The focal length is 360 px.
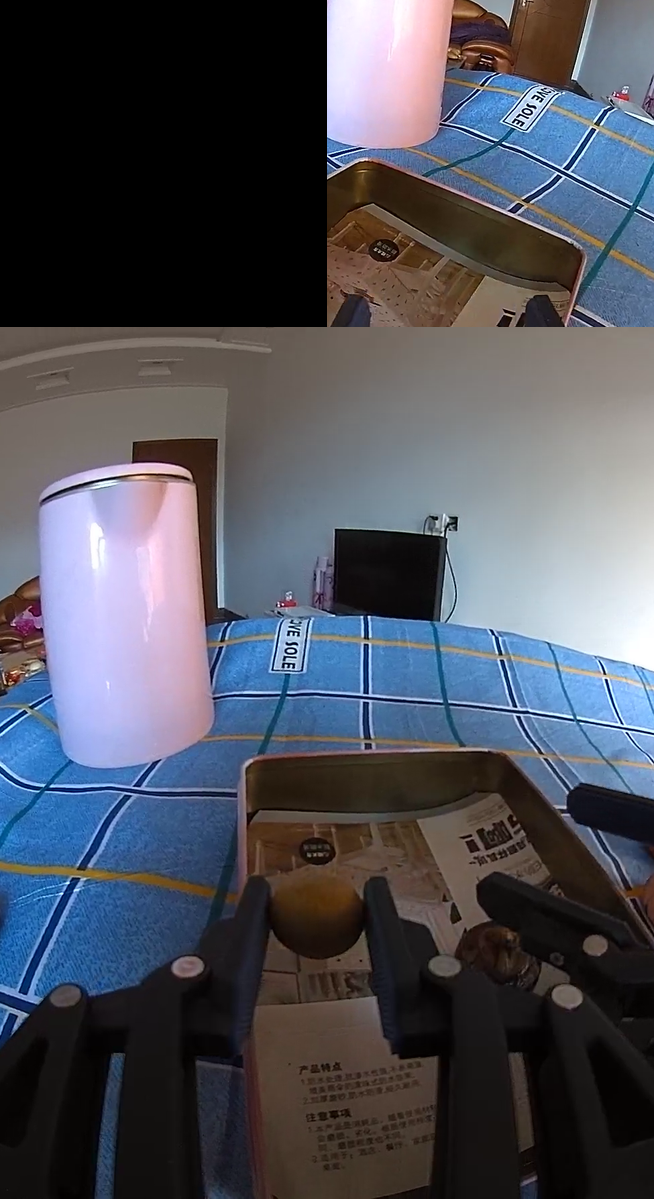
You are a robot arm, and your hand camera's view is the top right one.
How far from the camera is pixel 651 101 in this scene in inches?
88.49

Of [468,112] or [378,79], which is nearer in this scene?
[378,79]

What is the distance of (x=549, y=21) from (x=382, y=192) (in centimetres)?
432.8

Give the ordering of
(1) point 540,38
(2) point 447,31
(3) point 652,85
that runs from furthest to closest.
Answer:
(1) point 540,38, (3) point 652,85, (2) point 447,31

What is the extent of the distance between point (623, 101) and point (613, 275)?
224.7 centimetres

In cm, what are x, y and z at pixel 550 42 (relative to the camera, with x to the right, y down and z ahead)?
(75.4, -147.9, 422.9)

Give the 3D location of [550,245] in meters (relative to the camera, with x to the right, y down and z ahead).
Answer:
(0.034, 0.044, 0.195)

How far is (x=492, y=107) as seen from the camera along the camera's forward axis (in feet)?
1.404

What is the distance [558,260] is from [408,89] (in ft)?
0.706

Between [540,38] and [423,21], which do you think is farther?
[540,38]

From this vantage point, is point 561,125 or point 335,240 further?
point 561,125

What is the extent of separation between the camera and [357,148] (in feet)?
1.073

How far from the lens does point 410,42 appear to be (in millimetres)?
309

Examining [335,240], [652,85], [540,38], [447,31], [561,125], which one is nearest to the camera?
[335,240]

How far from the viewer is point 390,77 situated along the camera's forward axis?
315mm

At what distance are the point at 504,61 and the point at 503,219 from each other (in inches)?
126.97

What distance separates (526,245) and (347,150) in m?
0.202

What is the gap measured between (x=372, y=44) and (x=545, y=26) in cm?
421.4

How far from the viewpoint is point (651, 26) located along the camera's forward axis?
8.444 feet

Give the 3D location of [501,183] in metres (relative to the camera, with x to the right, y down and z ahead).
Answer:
(0.009, 0.017, 0.321)

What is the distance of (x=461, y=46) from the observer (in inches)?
125.82

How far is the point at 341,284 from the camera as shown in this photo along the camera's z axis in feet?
0.587

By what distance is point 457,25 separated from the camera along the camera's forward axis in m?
3.365
